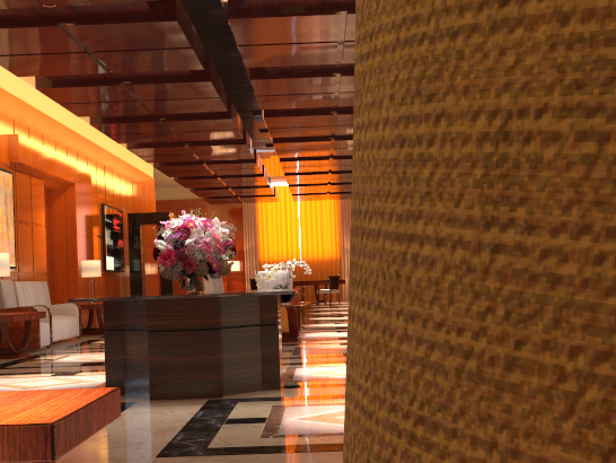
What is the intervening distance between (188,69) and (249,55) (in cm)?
93

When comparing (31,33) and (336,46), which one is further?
(336,46)

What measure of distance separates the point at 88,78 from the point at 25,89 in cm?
436

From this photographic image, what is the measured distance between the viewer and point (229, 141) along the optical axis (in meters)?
18.1

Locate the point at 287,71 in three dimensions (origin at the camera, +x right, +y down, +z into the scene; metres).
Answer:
(-0.26, -1.95, 12.31)

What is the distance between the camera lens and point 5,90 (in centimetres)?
1508

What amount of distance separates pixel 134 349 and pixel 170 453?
262cm

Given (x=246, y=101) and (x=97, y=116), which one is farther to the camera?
(x=246, y=101)

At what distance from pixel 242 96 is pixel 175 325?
11.5 m

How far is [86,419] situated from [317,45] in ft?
28.1

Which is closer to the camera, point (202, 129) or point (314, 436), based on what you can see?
point (314, 436)

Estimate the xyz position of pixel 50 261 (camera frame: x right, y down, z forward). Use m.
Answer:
(-4.67, 0.54, 18.05)

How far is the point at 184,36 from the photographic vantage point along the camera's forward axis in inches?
395

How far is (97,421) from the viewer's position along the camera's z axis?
8.44ft

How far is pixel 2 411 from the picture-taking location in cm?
240

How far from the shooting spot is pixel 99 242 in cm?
2099

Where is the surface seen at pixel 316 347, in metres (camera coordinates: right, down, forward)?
(0.10, 1.39, 11.94)

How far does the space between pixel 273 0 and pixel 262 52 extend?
1660 mm

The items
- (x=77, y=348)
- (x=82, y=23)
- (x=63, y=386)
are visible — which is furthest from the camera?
(x=77, y=348)

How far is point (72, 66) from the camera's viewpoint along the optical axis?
439 inches

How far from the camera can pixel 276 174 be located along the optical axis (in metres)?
31.9

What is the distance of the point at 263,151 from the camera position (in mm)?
26142

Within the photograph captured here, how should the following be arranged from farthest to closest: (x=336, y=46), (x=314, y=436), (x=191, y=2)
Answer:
1. (x=191, y=2)
2. (x=336, y=46)
3. (x=314, y=436)
